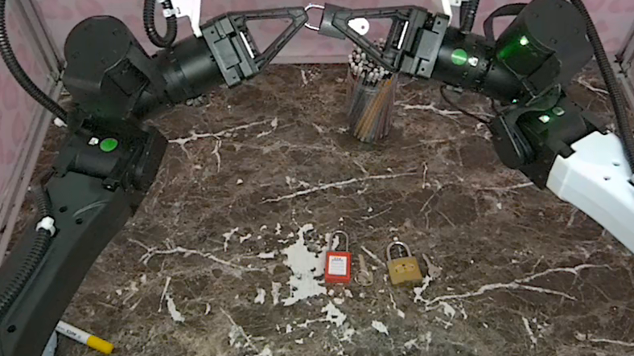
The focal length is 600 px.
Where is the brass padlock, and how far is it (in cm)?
(404, 268), 92.9 cm
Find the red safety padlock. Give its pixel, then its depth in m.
(339, 267), 0.925 m
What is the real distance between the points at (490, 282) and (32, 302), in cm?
69.4
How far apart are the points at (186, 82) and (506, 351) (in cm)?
61.7
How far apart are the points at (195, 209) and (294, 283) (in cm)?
21.4
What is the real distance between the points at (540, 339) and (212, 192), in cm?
56.1
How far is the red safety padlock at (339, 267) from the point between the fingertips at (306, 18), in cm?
46.6
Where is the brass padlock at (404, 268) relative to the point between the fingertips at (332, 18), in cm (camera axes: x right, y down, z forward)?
12.3, 33.5, 33.0
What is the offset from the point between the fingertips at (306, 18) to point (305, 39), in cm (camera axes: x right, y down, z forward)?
-0.2, 2.1, 0.3
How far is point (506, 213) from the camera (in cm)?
100.4
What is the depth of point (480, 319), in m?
0.889
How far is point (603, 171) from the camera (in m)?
0.524
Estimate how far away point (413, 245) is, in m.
0.962
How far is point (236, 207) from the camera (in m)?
1.015
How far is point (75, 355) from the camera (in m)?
0.859
